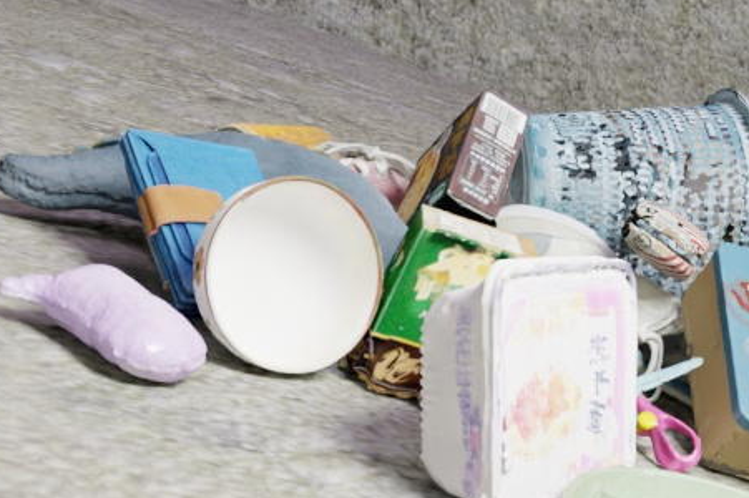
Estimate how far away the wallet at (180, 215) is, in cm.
96.2
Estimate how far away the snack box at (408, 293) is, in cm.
95.5
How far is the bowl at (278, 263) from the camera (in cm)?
89.5
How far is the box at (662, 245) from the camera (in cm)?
113.3
